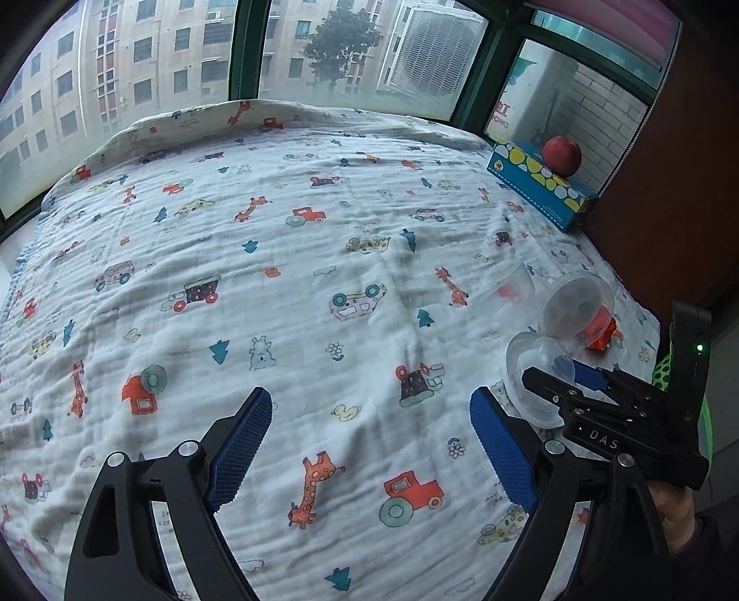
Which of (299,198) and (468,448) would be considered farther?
(299,198)

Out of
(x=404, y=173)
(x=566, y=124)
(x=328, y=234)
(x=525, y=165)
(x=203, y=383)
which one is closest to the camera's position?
(x=203, y=383)

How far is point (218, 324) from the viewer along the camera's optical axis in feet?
0.652

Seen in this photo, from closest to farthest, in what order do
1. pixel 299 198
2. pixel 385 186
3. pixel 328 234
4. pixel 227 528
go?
pixel 227 528, pixel 328 234, pixel 299 198, pixel 385 186

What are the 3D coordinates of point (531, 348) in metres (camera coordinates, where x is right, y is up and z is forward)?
(0.154, -0.032, 0.236)

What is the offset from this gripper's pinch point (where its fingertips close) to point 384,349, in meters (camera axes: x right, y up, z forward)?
(0.012, 0.008, 0.082)

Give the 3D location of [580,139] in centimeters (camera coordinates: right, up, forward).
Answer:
(89.1, 73.4, 77.0)

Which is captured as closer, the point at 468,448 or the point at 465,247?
the point at 468,448

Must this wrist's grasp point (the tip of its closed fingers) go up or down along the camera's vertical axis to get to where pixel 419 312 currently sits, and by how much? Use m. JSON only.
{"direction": "up", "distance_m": 0.037}

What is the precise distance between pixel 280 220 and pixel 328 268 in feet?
0.283

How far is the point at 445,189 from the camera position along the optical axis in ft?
1.336

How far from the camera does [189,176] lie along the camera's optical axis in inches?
11.99

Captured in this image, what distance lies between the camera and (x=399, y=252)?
11.18 inches

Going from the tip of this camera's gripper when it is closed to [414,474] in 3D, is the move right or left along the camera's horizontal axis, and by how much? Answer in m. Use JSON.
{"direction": "right", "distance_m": 0.030}

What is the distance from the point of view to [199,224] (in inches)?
10.08

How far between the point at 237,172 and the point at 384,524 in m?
0.419

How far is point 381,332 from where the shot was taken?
0.736ft

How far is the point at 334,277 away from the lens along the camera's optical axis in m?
0.251

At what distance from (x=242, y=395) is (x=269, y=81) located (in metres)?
0.549

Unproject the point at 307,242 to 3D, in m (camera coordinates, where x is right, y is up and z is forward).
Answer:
(-0.060, 0.071, 0.269)

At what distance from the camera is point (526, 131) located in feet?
2.517

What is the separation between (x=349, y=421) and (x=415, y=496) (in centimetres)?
6.7

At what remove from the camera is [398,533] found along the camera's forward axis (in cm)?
13.9

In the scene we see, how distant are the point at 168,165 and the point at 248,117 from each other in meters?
0.164

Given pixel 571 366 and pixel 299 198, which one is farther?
pixel 299 198

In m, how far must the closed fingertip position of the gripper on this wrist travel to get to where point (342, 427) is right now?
0.059

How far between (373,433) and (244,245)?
20.5 cm
